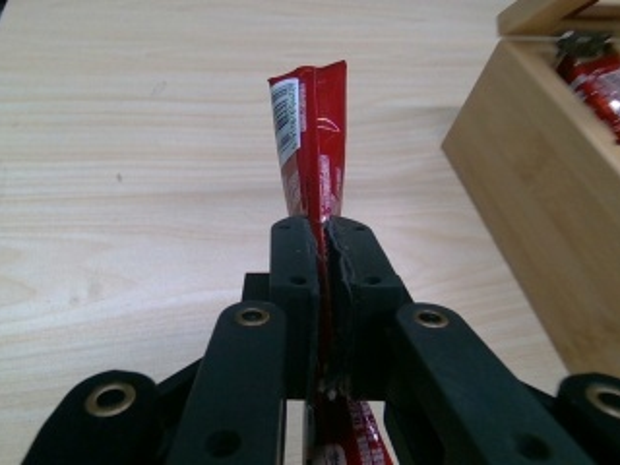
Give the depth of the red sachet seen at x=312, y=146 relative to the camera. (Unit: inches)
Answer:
Approximately 4.4 inches.
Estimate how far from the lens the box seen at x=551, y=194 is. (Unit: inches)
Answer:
Somewhere near 7.8 inches.
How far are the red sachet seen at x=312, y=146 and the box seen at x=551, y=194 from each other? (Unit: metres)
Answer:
They're about 0.138 metres apart.
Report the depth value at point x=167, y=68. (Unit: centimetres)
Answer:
The depth is 28.1 centimetres.
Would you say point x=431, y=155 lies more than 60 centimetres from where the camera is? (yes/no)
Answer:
No.
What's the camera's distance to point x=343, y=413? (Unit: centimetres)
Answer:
Somewhere near 8.8 centimetres.
